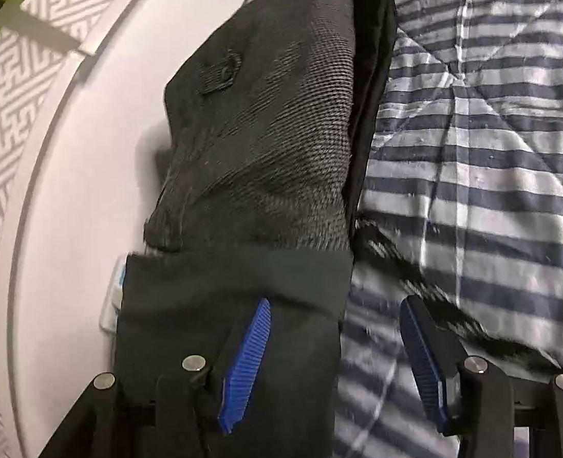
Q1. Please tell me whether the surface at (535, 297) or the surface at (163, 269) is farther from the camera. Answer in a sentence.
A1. The more distant is the surface at (163, 269).

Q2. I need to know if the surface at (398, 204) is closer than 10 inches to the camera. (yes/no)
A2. yes

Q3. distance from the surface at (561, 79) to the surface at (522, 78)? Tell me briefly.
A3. Close to 0.9 inches.

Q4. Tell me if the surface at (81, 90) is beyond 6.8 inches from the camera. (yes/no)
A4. yes

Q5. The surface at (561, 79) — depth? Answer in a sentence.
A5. It's about 3.9 inches away.

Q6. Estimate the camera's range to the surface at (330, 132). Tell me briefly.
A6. 6.4 inches, roughly.

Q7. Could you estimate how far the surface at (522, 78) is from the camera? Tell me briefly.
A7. Estimated at 4.6 inches.

